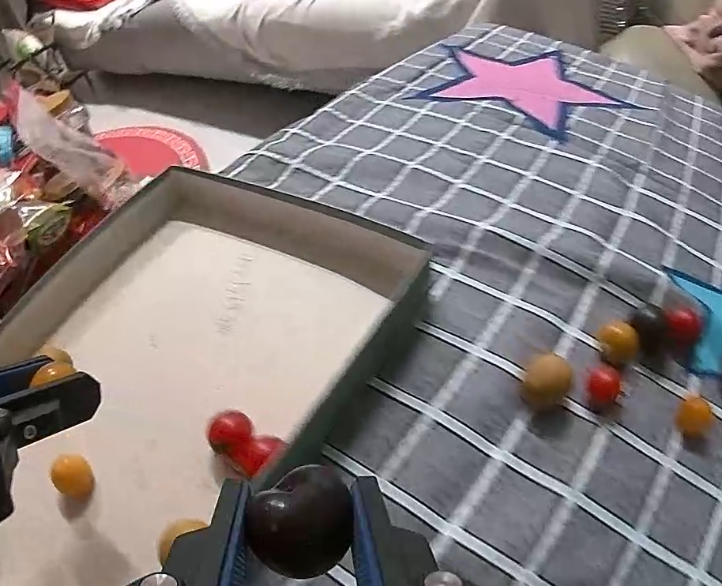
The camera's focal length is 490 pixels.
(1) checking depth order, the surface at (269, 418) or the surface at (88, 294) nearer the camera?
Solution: surface at (269, 418)
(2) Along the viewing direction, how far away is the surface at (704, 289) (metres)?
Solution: 0.262
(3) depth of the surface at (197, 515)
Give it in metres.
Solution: 0.195
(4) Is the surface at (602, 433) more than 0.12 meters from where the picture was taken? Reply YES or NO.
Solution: YES
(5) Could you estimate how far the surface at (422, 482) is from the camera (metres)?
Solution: 0.202
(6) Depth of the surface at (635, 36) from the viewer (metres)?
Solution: 0.731
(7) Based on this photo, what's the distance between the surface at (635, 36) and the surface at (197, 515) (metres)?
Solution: 1.016
